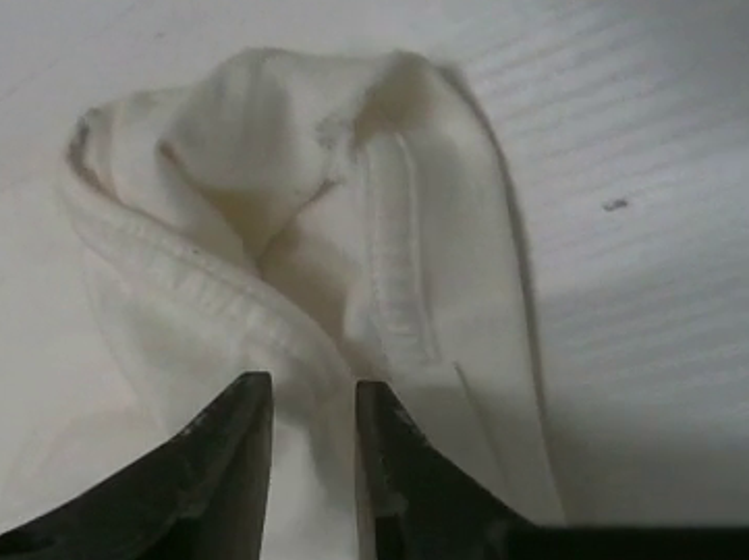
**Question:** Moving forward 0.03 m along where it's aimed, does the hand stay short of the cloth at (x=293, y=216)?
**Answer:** yes

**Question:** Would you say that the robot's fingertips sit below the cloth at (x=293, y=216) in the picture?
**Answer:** yes

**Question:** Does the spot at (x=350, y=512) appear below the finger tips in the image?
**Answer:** yes

